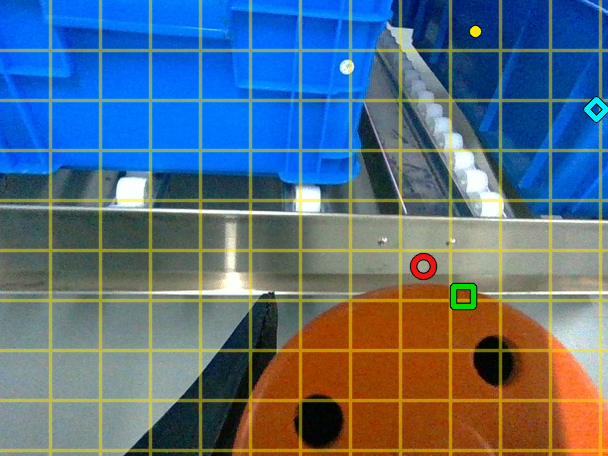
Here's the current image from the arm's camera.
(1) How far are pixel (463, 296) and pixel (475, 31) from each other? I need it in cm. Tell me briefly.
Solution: ~50.5 centimetres
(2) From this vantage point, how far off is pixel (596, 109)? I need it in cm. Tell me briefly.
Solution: I'd say 29.6 centimetres.
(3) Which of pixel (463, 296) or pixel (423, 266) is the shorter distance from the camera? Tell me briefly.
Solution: Pixel (463, 296) sits closer.
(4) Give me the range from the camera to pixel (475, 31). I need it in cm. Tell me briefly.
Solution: Looks like 47.3 centimetres.
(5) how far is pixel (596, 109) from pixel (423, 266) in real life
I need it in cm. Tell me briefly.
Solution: It comes to 17.4 centimetres.
